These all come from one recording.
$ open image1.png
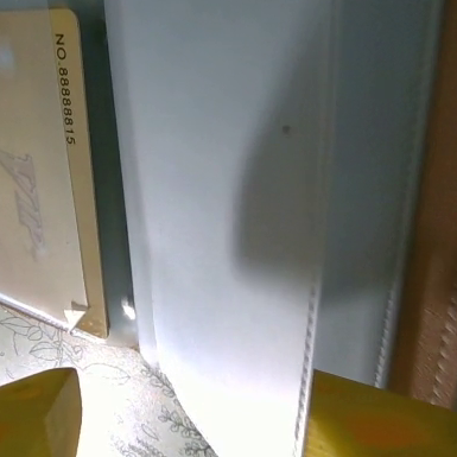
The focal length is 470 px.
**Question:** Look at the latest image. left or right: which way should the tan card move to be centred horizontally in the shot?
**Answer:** Right.

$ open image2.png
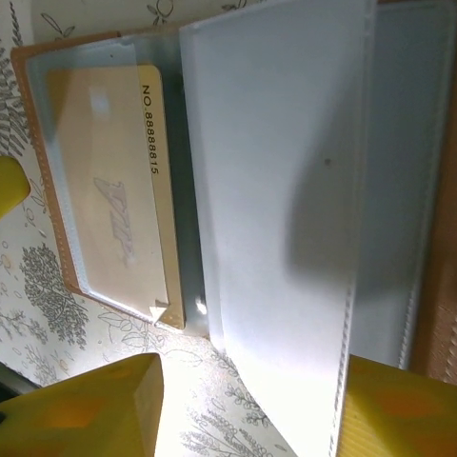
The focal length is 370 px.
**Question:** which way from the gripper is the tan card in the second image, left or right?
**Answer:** Left.

